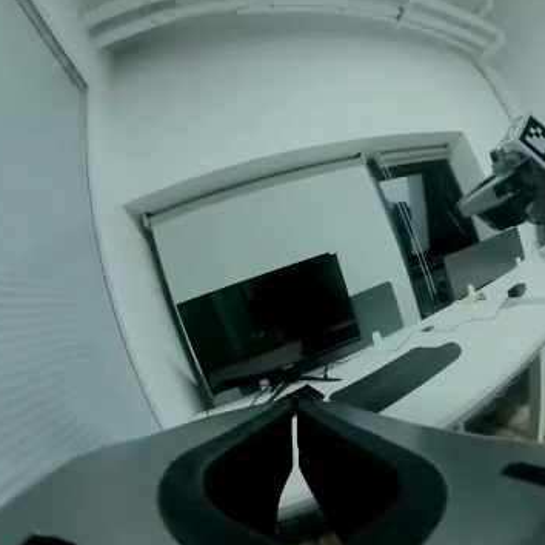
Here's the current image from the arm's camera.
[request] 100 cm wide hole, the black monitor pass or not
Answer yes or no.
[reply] Yes.
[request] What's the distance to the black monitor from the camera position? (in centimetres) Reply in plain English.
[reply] Measured from the camera, the black monitor is 82.9 cm away.
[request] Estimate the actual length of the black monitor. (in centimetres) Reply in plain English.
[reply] The length of the black monitor is about 61.4 cm.
